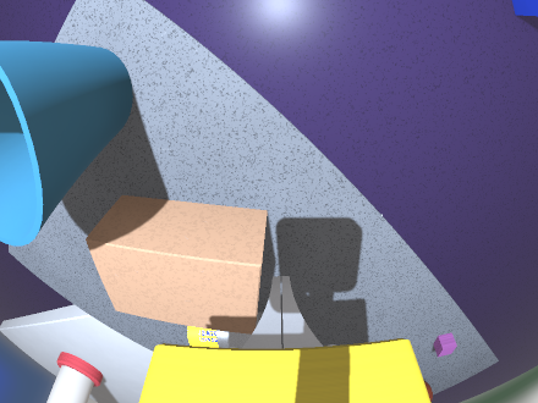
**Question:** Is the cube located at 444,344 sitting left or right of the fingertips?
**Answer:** The answer is right.

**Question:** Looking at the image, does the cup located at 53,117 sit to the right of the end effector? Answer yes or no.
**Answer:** No

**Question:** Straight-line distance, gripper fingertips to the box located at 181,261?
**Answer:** It measures 5.1 centimetres.

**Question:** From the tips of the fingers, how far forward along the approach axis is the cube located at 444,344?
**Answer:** 2.6 centimetres from the fingertips.

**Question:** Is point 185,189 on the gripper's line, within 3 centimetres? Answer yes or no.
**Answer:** No

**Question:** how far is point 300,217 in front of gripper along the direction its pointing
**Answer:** 3.8 centimetres.

